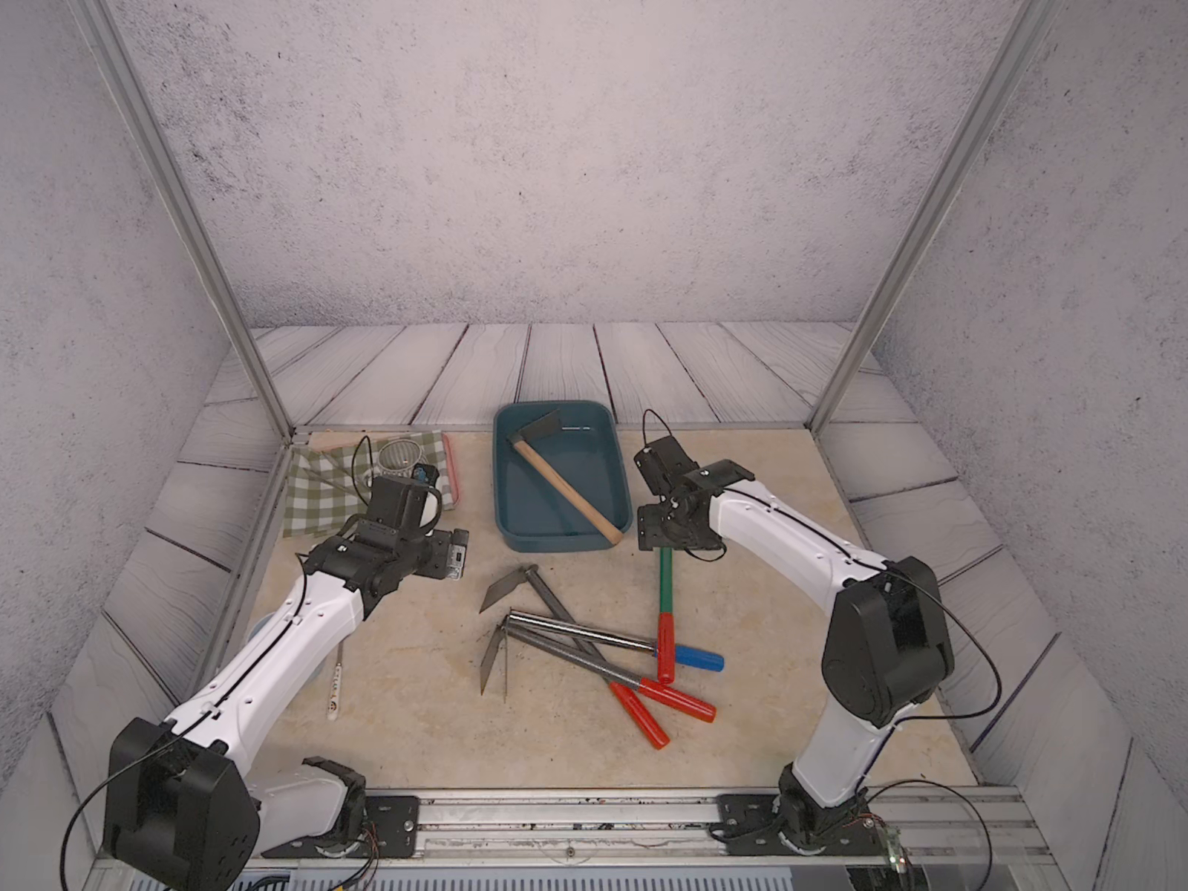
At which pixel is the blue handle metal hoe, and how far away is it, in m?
(698, 658), 0.867 m
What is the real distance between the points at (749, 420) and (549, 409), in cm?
46.9
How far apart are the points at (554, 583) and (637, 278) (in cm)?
56.7
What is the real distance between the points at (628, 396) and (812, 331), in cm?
37.3
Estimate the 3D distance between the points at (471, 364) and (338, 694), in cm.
65.4
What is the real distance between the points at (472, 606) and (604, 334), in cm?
57.6
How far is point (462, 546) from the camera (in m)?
0.75
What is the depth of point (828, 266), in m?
0.99
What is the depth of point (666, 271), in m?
1.00
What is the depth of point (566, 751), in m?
0.81
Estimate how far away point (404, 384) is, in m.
1.19
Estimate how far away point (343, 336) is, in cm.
110.2
